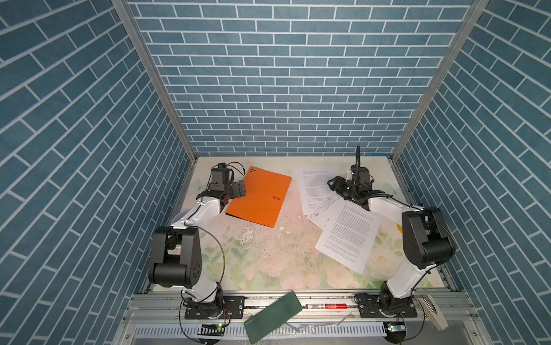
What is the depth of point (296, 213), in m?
1.008
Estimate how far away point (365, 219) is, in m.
0.989
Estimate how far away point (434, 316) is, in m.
0.714
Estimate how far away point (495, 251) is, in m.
0.677
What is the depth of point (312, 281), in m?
0.813
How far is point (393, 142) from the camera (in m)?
1.212
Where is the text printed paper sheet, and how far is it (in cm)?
(346, 237), 92.8 cm
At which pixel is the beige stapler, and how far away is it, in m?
(431, 311), 0.726 m
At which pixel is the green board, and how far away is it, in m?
(289, 302), 0.750 m
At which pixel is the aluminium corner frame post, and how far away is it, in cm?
(424, 109), 101.7 cm
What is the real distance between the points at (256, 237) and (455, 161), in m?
0.864
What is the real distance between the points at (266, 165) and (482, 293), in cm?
102.0
